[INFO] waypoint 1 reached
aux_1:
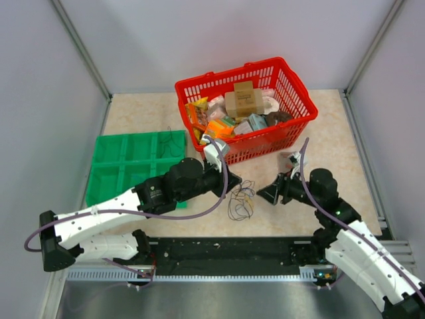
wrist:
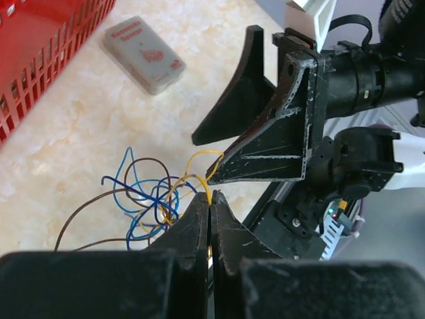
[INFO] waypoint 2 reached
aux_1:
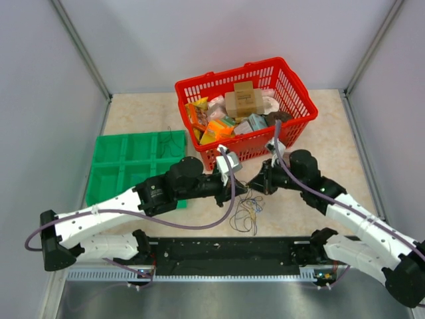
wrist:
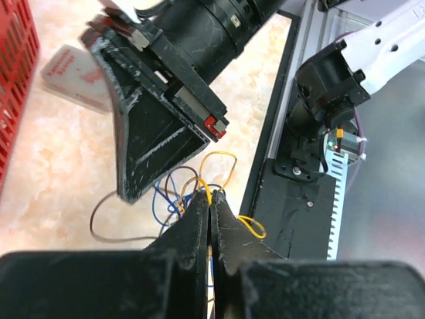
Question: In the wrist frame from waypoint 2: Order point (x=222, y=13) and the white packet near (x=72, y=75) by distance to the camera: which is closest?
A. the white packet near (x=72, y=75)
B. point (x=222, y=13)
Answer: B

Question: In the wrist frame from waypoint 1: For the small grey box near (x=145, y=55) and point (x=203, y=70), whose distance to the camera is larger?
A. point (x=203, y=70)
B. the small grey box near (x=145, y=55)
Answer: A

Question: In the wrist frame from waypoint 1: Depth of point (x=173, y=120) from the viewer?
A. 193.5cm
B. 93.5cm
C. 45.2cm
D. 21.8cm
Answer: C

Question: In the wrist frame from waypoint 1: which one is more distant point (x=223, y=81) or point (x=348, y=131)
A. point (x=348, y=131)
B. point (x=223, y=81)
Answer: B

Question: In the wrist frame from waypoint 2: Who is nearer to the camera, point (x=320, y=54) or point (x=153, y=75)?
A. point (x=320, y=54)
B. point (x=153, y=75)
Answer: B

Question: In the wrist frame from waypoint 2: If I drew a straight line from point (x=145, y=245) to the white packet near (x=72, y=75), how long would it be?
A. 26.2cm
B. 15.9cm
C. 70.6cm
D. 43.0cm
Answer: A

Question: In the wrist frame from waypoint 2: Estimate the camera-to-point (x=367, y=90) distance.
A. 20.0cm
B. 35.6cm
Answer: B

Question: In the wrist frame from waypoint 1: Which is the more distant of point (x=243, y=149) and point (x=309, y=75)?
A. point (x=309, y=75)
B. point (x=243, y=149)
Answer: B

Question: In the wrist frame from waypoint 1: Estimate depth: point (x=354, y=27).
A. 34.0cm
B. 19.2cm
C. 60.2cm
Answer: C

